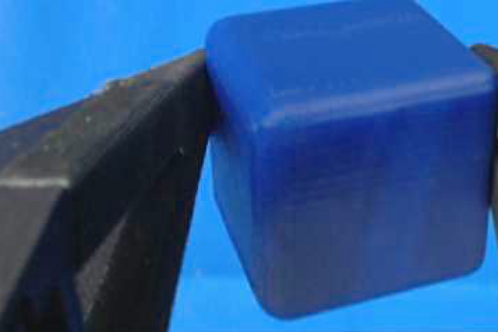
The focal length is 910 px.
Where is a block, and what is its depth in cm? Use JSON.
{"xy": [349, 152], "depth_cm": 12.5}
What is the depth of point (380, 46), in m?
0.137
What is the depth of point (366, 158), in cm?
12.6
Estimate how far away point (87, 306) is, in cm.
11.7
